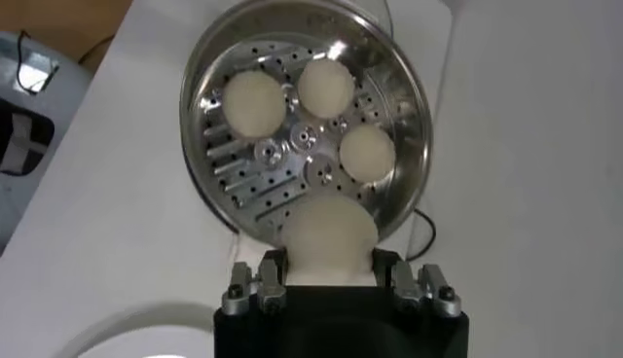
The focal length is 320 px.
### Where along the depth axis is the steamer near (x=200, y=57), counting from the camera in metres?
approximately 0.314 m

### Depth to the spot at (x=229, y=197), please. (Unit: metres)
approximately 0.369 m

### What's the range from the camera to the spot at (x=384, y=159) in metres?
approximately 0.397 m

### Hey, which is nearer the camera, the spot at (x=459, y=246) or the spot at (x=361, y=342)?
the spot at (x=361, y=342)

